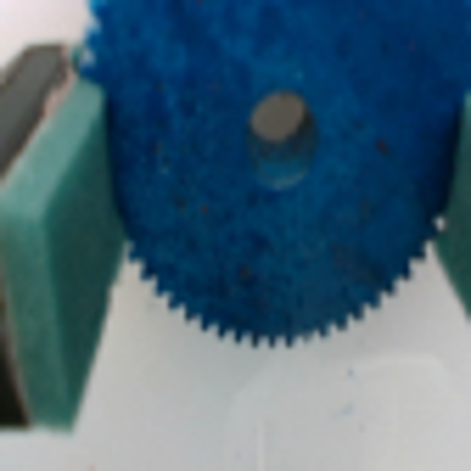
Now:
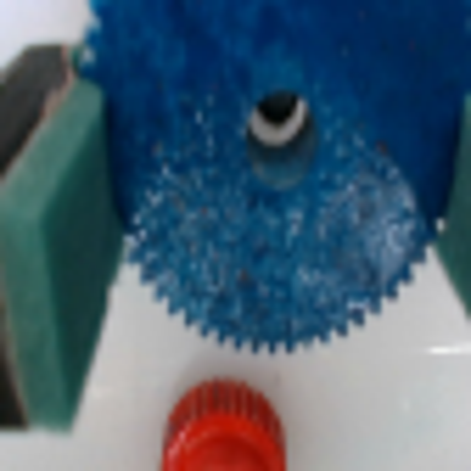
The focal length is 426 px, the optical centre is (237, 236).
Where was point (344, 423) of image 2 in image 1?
out of view
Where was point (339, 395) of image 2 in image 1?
out of view
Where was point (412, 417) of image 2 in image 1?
out of view
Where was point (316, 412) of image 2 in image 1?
out of view
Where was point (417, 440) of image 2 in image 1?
out of view
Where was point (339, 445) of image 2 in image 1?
out of view
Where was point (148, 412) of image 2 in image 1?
out of view
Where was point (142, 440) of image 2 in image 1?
out of view
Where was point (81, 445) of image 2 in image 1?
out of view
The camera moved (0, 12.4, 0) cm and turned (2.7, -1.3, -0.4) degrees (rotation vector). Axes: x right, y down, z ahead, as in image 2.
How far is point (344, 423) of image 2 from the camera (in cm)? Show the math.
Same point in image 1: out of view, so can't triangulate
Depth ≈ 34.4 cm
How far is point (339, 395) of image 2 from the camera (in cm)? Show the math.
Same point in image 1: out of view, so can't triangulate
Depth ≈ 33.6 cm
